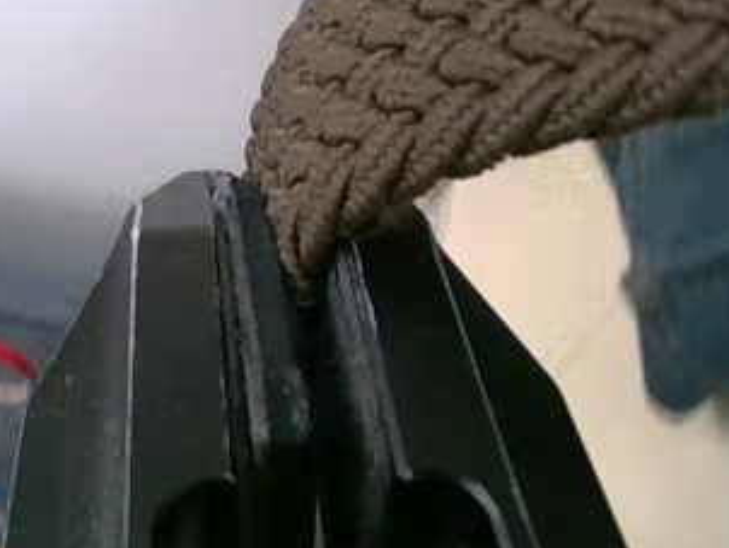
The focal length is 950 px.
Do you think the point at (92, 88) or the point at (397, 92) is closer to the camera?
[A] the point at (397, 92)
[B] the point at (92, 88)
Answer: [A] the point at (397, 92)
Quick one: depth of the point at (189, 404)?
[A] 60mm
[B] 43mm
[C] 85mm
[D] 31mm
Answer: [A] 60mm
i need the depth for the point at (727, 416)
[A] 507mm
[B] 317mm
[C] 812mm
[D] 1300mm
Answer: [B] 317mm
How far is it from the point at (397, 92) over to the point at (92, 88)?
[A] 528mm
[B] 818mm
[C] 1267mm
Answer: [B] 818mm
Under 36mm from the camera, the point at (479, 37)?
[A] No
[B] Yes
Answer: [A] No
